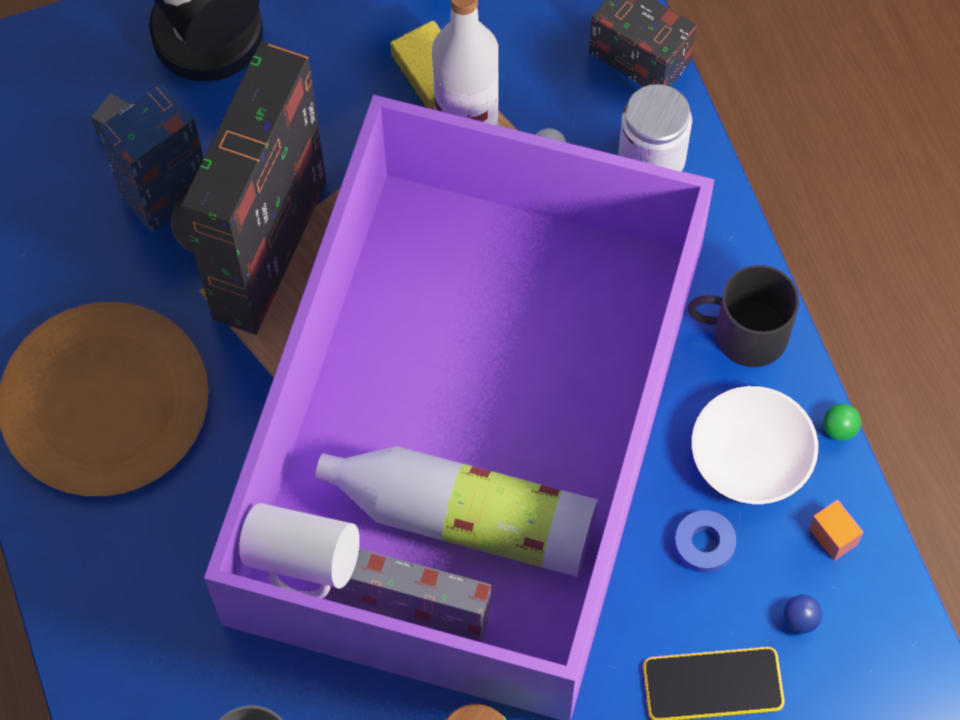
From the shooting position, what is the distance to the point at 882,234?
3533 millimetres

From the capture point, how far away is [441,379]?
263.3cm

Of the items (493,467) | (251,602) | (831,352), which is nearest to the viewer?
(251,602)

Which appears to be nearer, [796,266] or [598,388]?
[598,388]

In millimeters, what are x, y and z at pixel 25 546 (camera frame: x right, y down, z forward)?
(-512, 210, 2559)

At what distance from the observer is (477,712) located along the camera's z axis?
7.775ft

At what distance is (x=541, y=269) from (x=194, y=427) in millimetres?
449

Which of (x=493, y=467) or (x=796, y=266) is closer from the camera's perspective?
(x=493, y=467)

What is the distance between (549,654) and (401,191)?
0.600 m

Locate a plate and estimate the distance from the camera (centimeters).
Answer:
(103,399), 262.5 centimeters

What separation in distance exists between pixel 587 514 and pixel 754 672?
9.97 inches

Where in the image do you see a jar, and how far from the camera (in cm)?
[656,127], 263.8 cm

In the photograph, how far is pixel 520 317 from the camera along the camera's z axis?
2.664 m

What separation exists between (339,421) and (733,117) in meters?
1.240

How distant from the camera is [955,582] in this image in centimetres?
330.9

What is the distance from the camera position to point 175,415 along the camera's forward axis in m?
2.611

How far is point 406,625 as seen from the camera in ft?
7.687

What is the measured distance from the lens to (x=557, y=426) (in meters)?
2.609

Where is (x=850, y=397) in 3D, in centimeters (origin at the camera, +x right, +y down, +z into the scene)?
(55.9, 5.7, 342.5)
